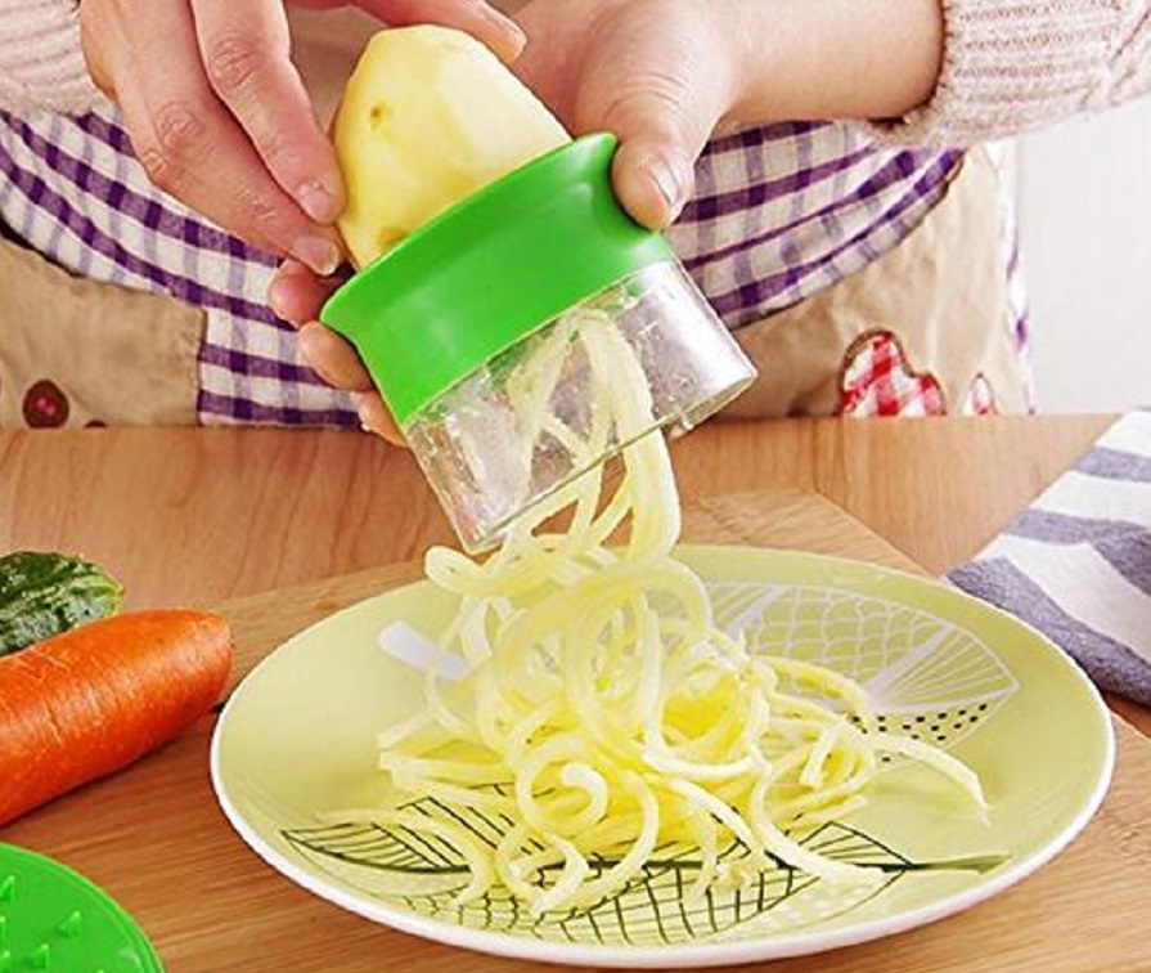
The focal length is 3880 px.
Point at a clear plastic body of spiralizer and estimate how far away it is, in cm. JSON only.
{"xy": [560, 402], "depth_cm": 94.6}
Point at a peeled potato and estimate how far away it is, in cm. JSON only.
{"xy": [427, 131], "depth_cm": 93.5}
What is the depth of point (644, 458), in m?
1.022
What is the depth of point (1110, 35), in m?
1.261
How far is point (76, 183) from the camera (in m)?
1.380
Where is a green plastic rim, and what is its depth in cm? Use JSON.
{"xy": [490, 273], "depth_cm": 91.6}
